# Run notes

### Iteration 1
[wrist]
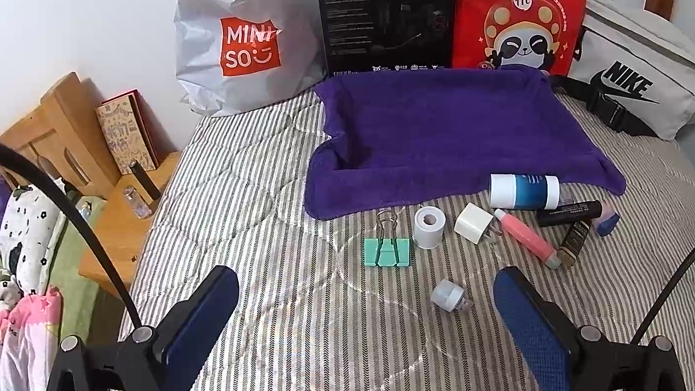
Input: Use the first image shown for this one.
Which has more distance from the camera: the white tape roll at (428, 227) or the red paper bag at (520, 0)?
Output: The red paper bag.

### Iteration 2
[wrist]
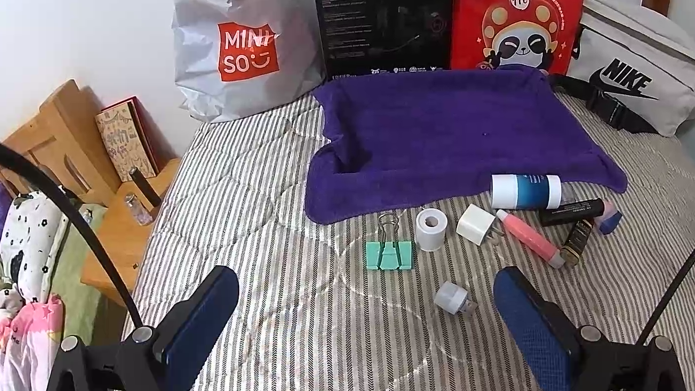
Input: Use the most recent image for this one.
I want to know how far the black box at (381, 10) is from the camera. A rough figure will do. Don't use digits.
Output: Forty centimetres.
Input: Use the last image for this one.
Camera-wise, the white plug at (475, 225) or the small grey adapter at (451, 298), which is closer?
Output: The small grey adapter.
